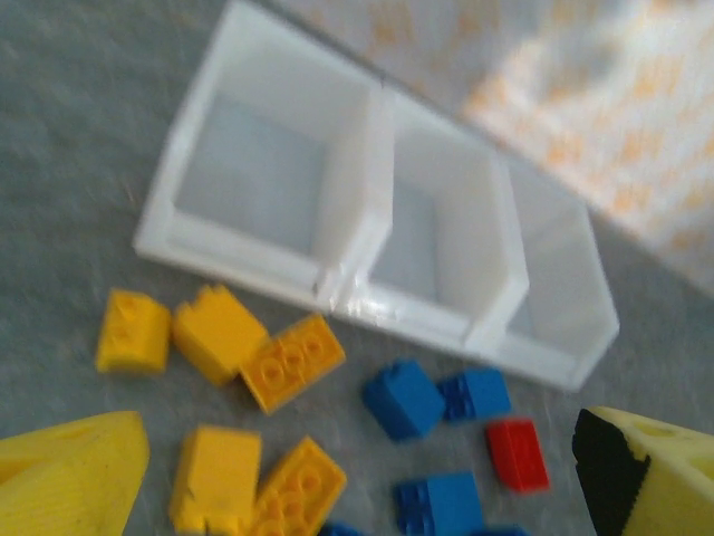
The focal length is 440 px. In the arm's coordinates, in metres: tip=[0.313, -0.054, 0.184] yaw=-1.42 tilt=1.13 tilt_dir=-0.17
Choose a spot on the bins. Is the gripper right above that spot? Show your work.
Bins: at (364, 168)
Where the gripper would land: (186, 493)
Gap right in the image: about 0.062 m
Gap up in the image: about 0.188 m
Image right, in the arm's axes = (cos(yaw), sin(yaw)) = (cos(-1.42), sin(-1.42)) = (0.150, -0.989)
Image up, in the arm's axes = (-sin(yaw), cos(yaw)) = (0.989, 0.150)
Move = gap right * image right + gap up * image up = 0.062 * (0.150, -0.989) + 0.188 * (0.989, 0.150) = (0.195, -0.033) m
Goal = tip + move = (0.313, -0.054) + (0.195, -0.033) = (0.508, -0.087) m
Distance to move = sqrt(0.195^2 + (-0.033)^2) = 0.198 m
Lined up (within 0.02 m)? 0.198 >= 0.02, so no
